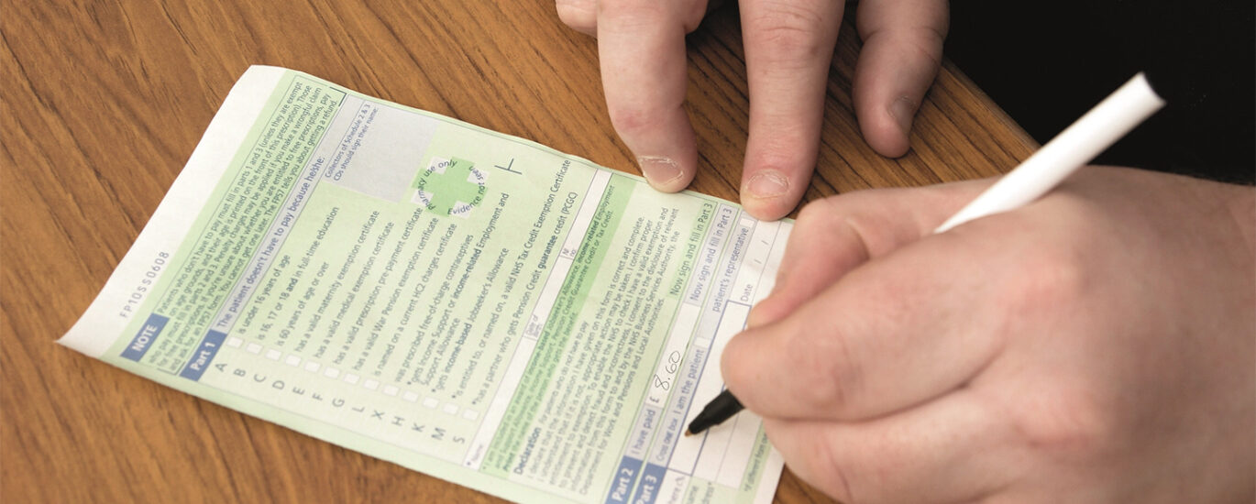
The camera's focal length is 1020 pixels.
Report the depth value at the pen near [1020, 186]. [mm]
I'd say 255mm.
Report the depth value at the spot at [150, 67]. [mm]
I'd say 379mm.
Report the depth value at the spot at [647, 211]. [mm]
I'd say 360mm.
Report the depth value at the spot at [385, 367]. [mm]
I'd say 324mm.
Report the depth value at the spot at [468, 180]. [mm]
I'd say 364mm.
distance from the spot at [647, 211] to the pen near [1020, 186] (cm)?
It's about 13.9cm.
